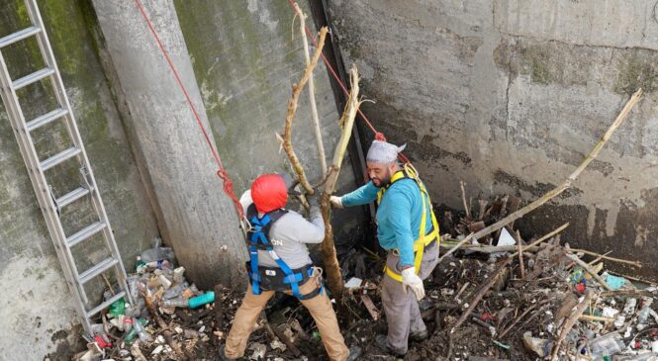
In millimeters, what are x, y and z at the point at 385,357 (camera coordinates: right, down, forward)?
(454, 1426, 6090)

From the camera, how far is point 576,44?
20.4 feet

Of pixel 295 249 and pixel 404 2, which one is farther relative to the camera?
pixel 404 2

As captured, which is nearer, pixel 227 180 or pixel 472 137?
pixel 227 180

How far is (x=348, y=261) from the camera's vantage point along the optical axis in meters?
8.13

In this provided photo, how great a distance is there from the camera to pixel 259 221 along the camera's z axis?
5.38m

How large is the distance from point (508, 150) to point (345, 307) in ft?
6.98

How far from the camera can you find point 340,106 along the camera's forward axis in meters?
8.07

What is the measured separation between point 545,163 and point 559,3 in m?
1.52

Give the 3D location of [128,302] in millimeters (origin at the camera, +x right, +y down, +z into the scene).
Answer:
(-1758, 1065, 6621)

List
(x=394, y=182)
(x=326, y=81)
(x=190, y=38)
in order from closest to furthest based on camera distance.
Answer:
1. (x=394, y=182)
2. (x=190, y=38)
3. (x=326, y=81)

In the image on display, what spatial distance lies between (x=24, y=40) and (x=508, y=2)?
3.90m

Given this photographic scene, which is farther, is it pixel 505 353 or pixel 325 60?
pixel 325 60

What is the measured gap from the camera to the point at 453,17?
22.3ft

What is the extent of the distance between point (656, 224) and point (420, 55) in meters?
2.61

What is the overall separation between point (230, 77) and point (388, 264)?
244 cm

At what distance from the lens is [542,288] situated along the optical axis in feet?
21.4

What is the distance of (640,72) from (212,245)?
12.6 feet

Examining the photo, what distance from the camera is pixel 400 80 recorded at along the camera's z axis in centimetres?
756

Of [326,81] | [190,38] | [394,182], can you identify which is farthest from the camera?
[326,81]

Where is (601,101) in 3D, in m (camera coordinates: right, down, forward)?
(2.27, -0.66, 6.32)

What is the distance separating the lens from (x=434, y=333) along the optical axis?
20.3ft

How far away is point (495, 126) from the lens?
7102 millimetres
